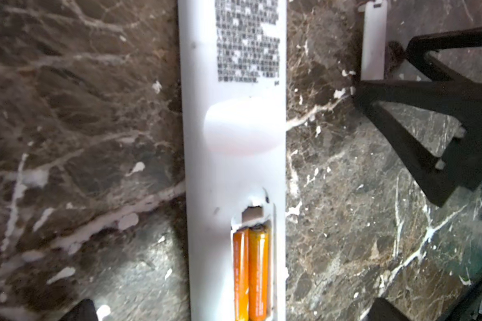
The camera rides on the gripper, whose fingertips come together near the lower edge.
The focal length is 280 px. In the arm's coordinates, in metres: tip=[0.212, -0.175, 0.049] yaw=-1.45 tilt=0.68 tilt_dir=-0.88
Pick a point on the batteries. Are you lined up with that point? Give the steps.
Batteries: pixel (251, 275)
Spot straight below the gripper: (187, 275)
Gap right in the image ≈ 0.029 m
Gap up in the image ≈ -0.005 m
Image right, in the arm's axes = (cos(yaw), sin(yaw)) = (cos(-1.45), sin(-1.45)) = (0.121, -0.993)
Image up, in the arm's axes = (-sin(yaw), cos(yaw)) = (0.993, 0.121)
Move = gap right × image right + gap up × image up = 0.029 × (0.121, -0.993) + (-0.005) × (0.993, 0.121) = (-0.001, -0.029) m
Target = tip + move = (0.212, -0.175) + (-0.001, -0.029) = (0.211, -0.204) m
Length of the move = √((-0.001)² + (-0.029)²) = 0.029 m
Lined up (within 0.02 m)? 0.029 ≥ 0.02, so no
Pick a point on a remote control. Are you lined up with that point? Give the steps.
Remote control: pixel (232, 130)
Spot straight below the gripper: (187, 275)
Gap right in the image ≈ 0.016 m
Gap up in the image ≈ 0.057 m
Image right, in the arm's axes = (cos(yaw), sin(yaw)) = (cos(-1.45), sin(-1.45)) = (0.121, -0.993)
Image up, in the arm's axes = (-sin(yaw), cos(yaw)) = (0.993, 0.121)
Move = gap right × image right + gap up × image up = 0.016 × (0.121, -0.993) + 0.057 × (0.993, 0.121) = (0.059, -0.009) m
Target = tip + move = (0.212, -0.175) + (0.059, -0.009) = (0.271, -0.184) m
Length of the move = √(0.059² + (-0.009)²) = 0.060 m
Lined up (within 0.02 m)? 0.060 ≥ 0.02, so no
